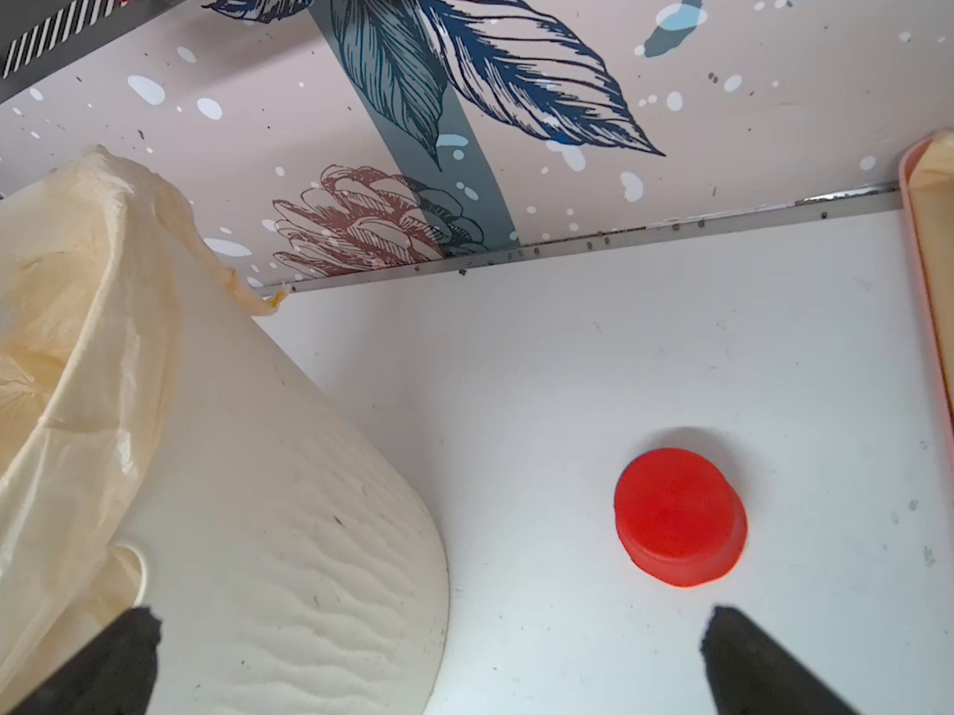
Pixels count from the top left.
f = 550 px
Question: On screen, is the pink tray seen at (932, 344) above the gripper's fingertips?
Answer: Yes.

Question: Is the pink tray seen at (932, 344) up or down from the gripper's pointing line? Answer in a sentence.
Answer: Shift down.

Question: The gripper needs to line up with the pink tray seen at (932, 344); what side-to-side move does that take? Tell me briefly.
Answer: About 293 mm to the right, I think.

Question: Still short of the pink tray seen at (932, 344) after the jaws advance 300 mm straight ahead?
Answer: No

